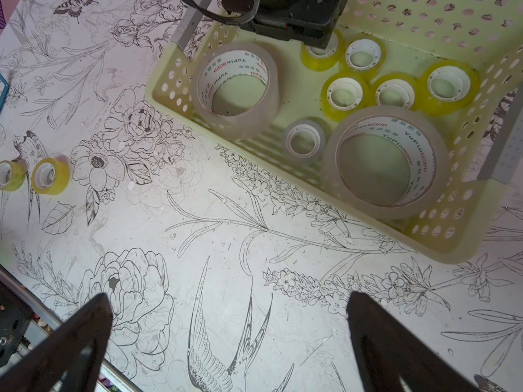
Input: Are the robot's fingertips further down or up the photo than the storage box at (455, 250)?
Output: Down.
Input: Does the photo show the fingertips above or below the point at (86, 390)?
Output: Above.
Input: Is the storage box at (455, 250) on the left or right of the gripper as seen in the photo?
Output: Right.
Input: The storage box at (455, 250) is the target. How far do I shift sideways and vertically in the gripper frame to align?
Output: 15.0 cm to the right, 3.2 cm down.
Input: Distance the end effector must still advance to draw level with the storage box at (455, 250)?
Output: Around 6.4 cm.
